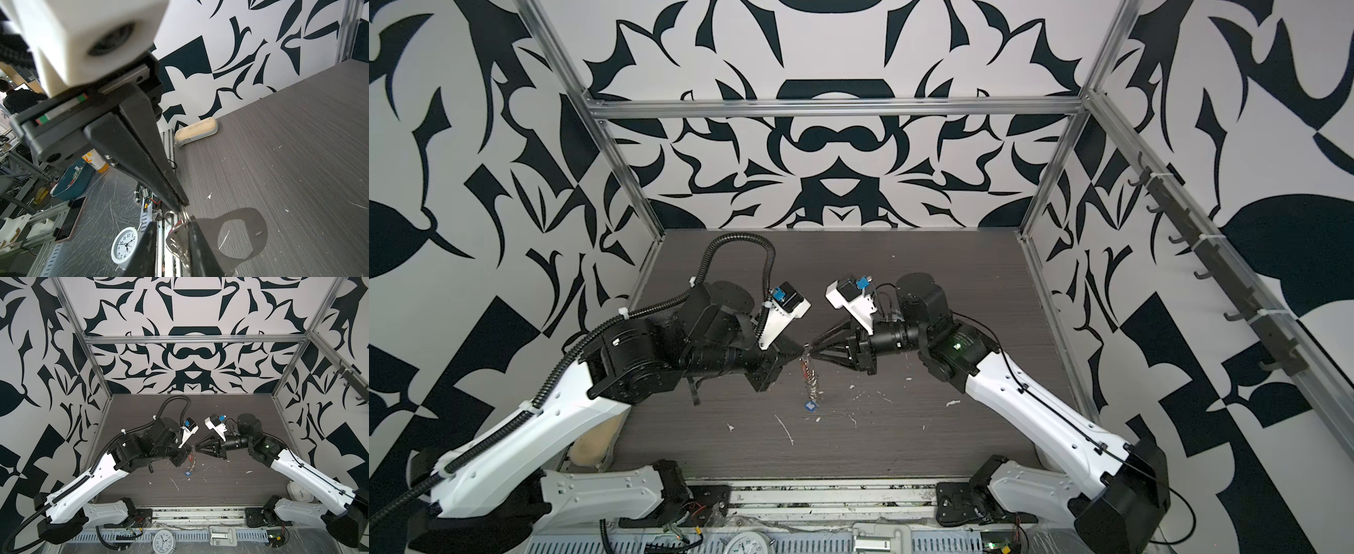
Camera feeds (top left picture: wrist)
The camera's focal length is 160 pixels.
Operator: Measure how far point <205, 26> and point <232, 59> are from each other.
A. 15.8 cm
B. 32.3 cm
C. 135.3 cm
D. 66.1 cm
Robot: A
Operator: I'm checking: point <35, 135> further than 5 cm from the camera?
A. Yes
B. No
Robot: A
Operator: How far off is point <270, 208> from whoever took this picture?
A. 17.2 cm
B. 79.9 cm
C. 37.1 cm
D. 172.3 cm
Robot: C
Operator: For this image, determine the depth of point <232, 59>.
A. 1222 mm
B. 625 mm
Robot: B
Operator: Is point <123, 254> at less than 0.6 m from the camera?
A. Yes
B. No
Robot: A
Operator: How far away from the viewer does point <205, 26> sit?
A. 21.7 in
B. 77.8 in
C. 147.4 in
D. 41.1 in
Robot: A
